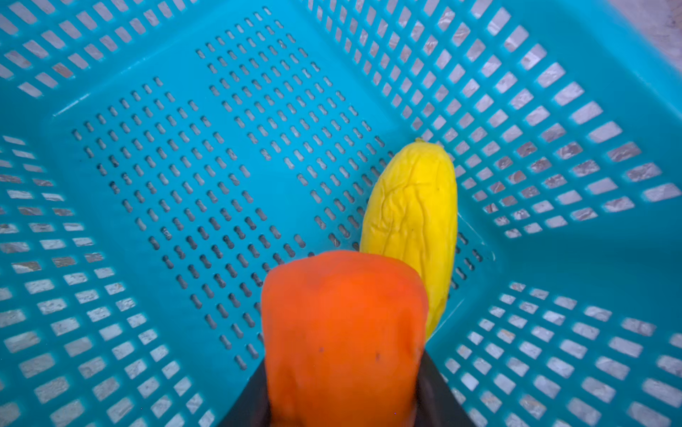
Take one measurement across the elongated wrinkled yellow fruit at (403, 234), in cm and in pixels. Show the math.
Real size ≈ 5.2 cm
Opposite edges: (362, 229), (455, 241)
Size in the image = √((455 − 362)² + (241 − 229)²) = 94 px
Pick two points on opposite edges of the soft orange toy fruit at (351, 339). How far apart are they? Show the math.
Real size ≈ 4.8 cm
Opposite edges: (264, 339), (425, 339)
Size in the image = 425 − 264 = 161 px
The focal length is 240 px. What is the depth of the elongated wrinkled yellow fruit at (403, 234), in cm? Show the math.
Depth = focal length × real size ÷ size in the image = 240 × 5.2 ÷ 94 = 13.3 cm
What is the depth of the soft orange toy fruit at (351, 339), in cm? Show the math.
Depth = focal length × real size ÷ size in the image = 240 × 4.8 ÷ 161 = 7.2 cm
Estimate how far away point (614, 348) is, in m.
0.10
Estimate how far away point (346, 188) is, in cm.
17.3
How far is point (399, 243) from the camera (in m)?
0.13
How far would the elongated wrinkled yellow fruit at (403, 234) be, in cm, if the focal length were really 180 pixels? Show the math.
Depth = focal length × real size ÷ size in the image = 180 × 5.2 ÷ 94 = 10.0 cm
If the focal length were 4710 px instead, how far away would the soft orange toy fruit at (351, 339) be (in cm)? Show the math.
Depth = focal length × real size ÷ size in the image = 4710 × 4.8 ÷ 161 = 140.4 cm
